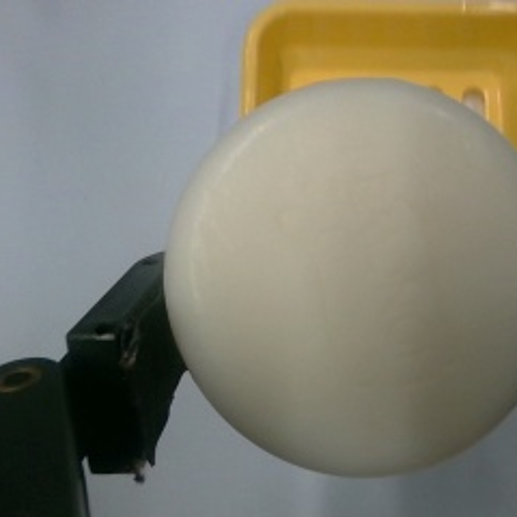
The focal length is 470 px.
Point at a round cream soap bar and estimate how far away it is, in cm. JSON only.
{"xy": [365, 248], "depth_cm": 6.0}
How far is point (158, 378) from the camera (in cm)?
7.3
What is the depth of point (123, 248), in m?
0.216
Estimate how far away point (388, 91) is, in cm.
6.7
